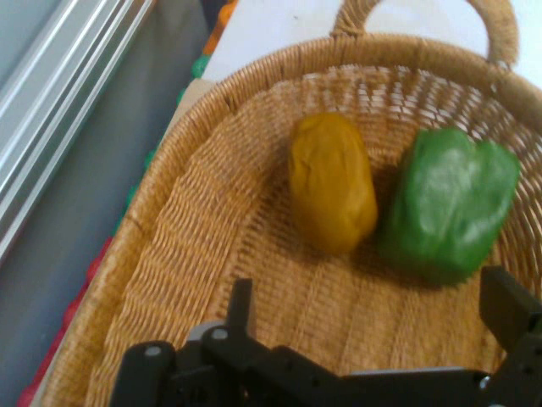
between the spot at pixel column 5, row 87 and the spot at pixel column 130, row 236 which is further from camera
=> the spot at pixel column 5, row 87
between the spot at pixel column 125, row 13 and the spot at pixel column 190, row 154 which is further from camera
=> the spot at pixel column 125, row 13
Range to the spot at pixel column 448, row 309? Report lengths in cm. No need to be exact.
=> 32cm
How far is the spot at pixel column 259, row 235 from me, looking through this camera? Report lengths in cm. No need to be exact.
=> 35cm
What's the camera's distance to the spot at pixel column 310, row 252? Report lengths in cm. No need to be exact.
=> 34cm
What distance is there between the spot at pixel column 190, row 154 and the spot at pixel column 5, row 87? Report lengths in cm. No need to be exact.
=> 27cm
